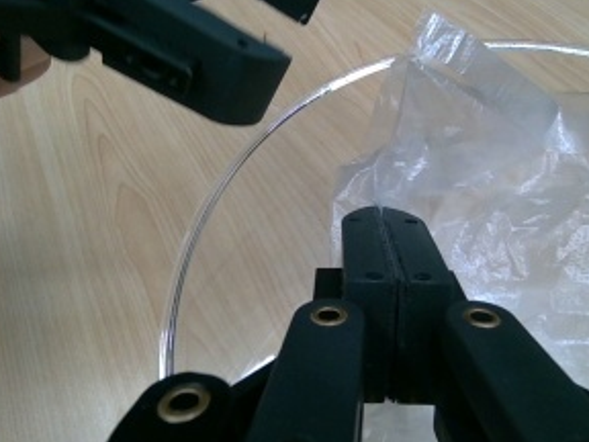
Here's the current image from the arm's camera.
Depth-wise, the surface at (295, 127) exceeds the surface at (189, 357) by 0.087 m.
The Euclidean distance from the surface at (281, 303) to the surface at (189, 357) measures 0.058 m.
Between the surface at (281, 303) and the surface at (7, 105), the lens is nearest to the surface at (281, 303).
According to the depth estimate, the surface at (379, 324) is 0.080 m from the camera.
